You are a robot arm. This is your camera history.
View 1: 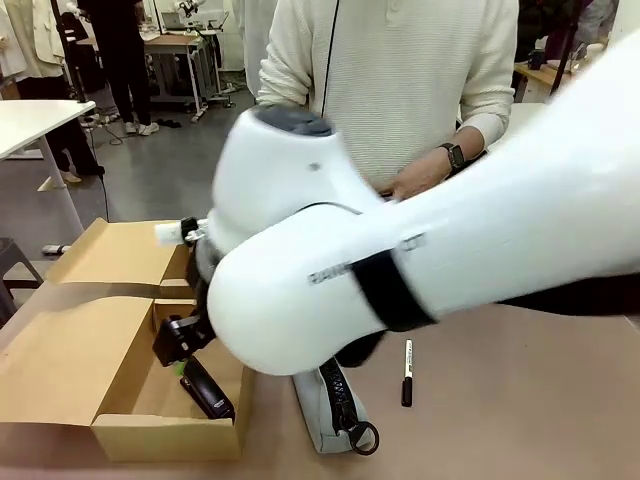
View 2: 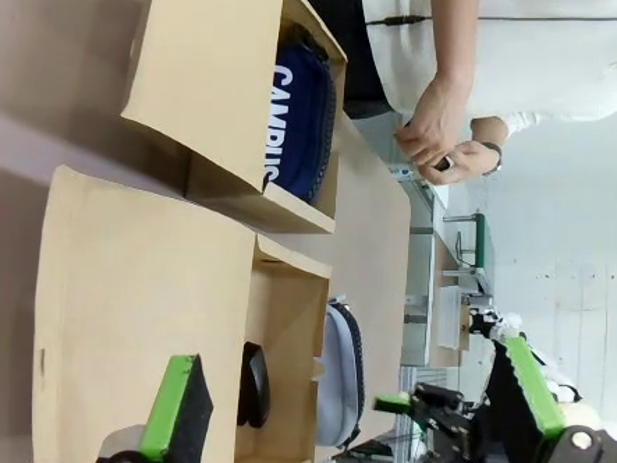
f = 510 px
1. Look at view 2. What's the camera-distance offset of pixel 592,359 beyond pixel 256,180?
The gap is 2.453 meters.
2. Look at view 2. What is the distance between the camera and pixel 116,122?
Estimated at 0.391 meters.
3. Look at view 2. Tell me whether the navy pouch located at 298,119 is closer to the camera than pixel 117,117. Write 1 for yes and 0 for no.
0
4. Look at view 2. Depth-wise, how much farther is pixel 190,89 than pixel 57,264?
Estimated 0.065 meters.
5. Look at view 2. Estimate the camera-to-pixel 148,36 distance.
Roughly 0.283 meters.
